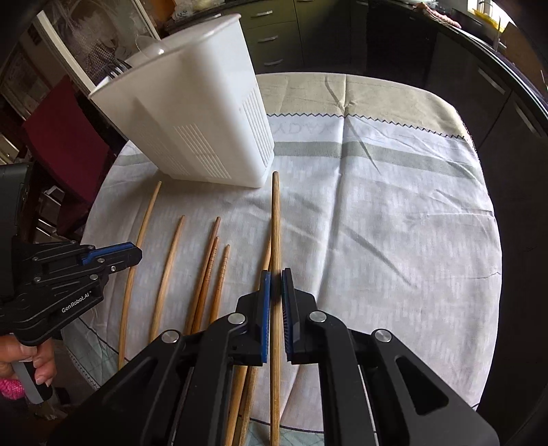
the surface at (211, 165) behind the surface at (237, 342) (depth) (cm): 11.6
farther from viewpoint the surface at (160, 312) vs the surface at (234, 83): surface at (160, 312)
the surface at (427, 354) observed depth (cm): 12.2
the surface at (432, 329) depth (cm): 13.0
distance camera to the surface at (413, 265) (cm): 15.6
